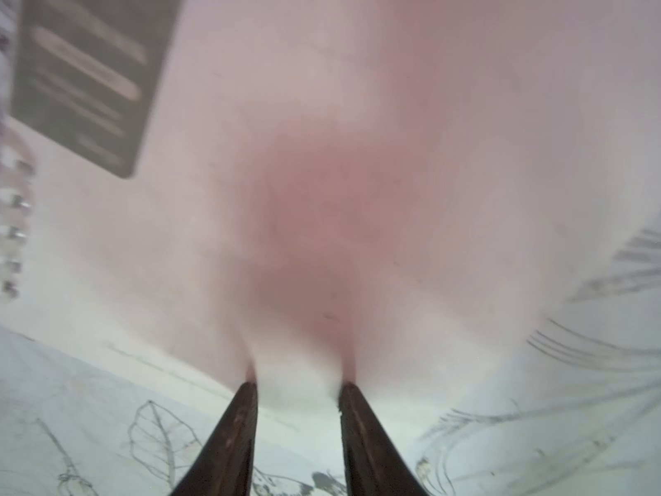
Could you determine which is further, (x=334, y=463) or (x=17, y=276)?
(x=334, y=463)

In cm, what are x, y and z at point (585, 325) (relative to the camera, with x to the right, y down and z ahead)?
(7.4, 2.1, 9.0)

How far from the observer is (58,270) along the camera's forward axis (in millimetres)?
69

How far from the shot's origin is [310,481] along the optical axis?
116 millimetres

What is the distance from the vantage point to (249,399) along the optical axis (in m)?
0.084

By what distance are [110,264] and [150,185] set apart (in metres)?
0.025

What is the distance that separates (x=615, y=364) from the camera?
9.6 centimetres

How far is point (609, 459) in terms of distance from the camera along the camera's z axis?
11.3 cm

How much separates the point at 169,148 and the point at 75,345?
0.258 feet

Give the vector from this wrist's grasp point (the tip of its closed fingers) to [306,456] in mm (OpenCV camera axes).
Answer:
(1, 28, 14)

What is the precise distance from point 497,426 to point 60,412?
0.539 ft

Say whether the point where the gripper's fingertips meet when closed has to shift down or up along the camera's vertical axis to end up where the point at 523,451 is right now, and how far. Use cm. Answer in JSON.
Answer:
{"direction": "down", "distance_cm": 2.1}

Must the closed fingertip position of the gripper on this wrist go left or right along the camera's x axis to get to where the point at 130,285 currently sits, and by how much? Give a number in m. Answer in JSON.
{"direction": "left", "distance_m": 0.045}

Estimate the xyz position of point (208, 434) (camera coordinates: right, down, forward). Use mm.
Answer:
(-48, 68, 105)

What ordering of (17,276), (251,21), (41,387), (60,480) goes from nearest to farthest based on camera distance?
(251,21)
(17,276)
(41,387)
(60,480)

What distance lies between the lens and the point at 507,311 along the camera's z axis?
0.282 ft

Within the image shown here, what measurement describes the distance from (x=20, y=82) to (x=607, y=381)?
0.182 meters

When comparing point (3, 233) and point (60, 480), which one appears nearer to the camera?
point (3, 233)

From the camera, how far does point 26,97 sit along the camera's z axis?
0.192 ft

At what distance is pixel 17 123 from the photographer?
60 millimetres

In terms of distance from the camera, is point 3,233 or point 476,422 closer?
point 3,233

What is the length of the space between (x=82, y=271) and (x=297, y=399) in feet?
0.244

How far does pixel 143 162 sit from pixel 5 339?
0.296ft

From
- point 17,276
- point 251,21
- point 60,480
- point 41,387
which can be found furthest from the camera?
point 60,480

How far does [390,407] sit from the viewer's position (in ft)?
0.321

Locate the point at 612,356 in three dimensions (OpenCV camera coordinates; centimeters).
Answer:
(8.5, 3.1, 9.5)

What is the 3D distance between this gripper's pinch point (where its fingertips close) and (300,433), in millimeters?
18
